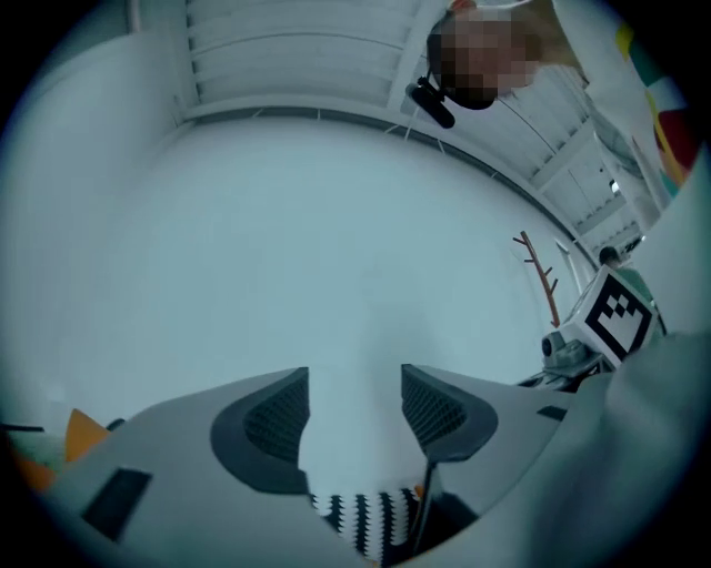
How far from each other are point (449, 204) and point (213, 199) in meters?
1.196

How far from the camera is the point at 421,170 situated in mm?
938

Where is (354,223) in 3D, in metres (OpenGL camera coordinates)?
(0.003, 0.242, -0.637)

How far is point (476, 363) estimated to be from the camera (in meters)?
0.498

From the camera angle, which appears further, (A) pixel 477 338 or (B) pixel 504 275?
(B) pixel 504 275

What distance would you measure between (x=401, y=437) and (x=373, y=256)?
0.590m

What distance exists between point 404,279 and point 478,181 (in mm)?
1379

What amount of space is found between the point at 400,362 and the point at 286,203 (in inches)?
28.16

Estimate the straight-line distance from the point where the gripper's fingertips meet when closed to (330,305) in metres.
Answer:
0.395

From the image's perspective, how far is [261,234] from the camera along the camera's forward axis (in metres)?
0.540

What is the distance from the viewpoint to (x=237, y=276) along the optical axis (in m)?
0.467

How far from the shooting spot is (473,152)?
1.111 meters

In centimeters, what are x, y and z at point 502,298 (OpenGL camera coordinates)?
(70.5, -6.8, -64.1)

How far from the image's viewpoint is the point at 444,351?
0.499 metres

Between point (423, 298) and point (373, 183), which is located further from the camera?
point (373, 183)

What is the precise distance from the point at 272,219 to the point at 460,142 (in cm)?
168.7

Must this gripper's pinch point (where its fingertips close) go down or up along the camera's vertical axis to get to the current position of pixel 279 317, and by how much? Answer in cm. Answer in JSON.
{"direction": "down", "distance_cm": 4.2}

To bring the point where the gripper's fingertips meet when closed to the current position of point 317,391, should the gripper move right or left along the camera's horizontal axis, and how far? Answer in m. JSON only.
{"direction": "left", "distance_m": 0.106}

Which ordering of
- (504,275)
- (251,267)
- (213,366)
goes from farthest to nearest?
(504,275)
(251,267)
(213,366)

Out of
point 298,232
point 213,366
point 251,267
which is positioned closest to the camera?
point 213,366

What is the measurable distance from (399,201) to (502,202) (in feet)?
3.878

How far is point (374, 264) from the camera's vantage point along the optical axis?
0.579m

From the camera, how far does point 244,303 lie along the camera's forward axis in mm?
443

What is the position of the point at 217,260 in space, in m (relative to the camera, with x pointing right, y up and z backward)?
(-0.461, 0.083, -0.470)

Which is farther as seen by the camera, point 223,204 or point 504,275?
point 504,275

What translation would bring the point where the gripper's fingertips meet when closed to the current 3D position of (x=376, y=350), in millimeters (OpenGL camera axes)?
(56, -138, -360)

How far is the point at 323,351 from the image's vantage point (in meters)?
0.442
